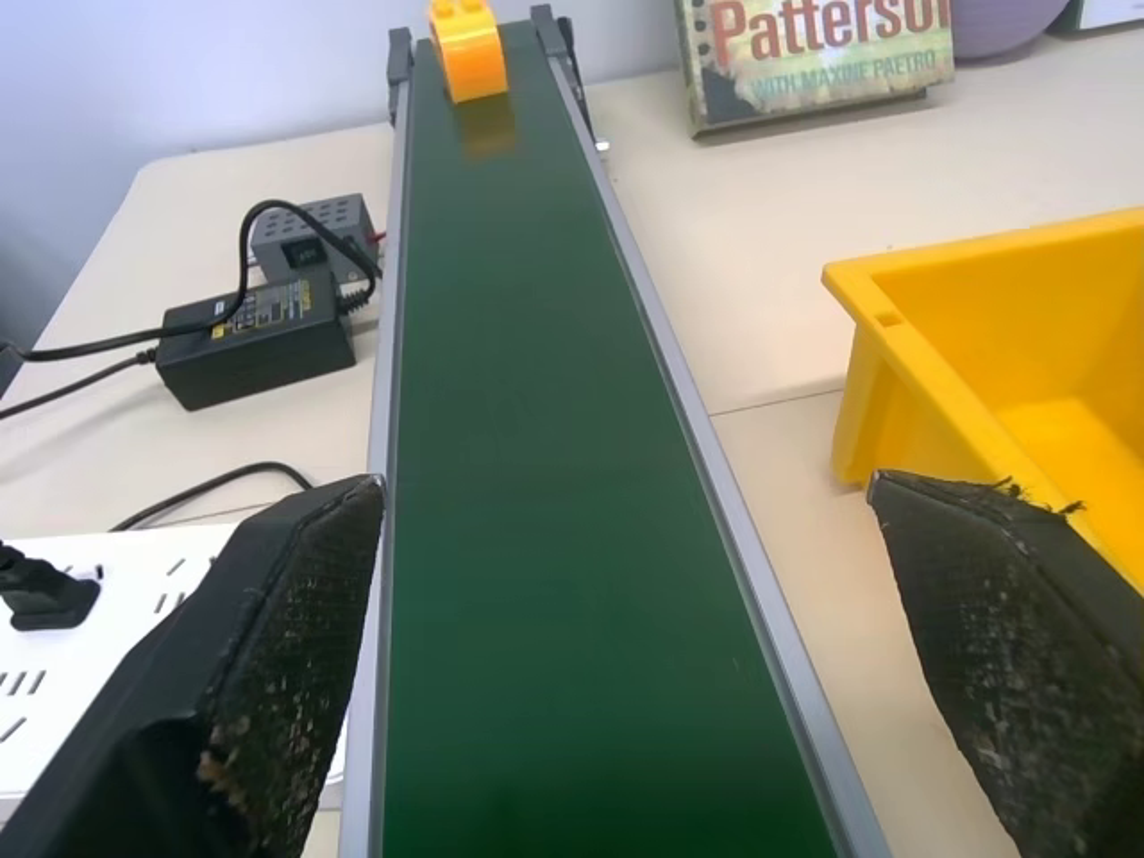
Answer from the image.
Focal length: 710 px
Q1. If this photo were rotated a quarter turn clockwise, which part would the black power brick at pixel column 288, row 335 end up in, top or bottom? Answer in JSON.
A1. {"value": "top"}

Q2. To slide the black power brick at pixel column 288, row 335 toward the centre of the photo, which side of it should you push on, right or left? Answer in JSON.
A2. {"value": "left"}

